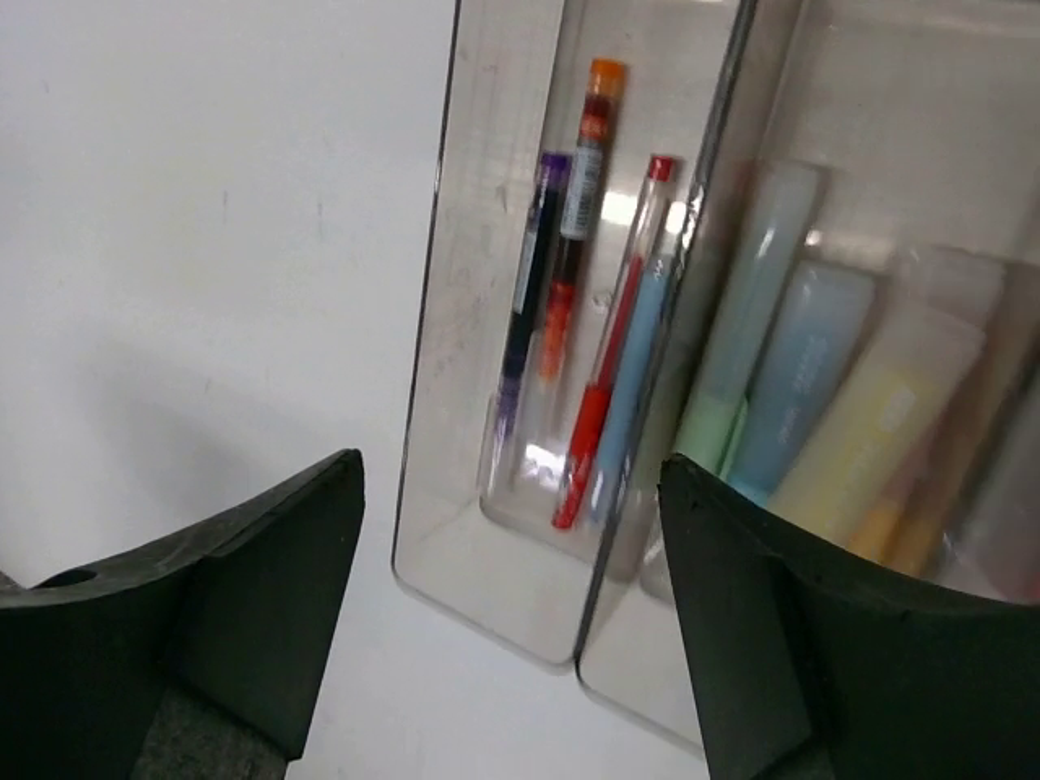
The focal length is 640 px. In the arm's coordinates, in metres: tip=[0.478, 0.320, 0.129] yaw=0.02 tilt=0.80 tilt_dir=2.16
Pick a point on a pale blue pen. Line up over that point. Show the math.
Pale blue pen: pixel (644, 333)
Spot straight below the gripper: (645, 388)
Error right in the picture: about -0.001 m
Error up in the picture: about 0.020 m
Picture right, in the arm's axes = (cos(yaw), sin(yaw)) = (cos(0.02), sin(0.02)) = (1.000, 0.020)
Picture up, in the arm's axes = (-sin(yaw), cos(yaw)) = (-0.020, 1.000)
Move = error right * picture right + error up * picture up = -0.001 * (1.000, 0.020) + 0.020 * (-0.020, 1.000) = (-0.001, 0.020) m
New position = tip + move = (0.478, 0.320) + (-0.001, 0.020) = (0.477, 0.340) m
Distance to move = sqrt((-0.001)^2 + 0.020^2) = 0.02002 m
Already lined up (within 0.02 m)? 0.02002 >= 0.02, so no
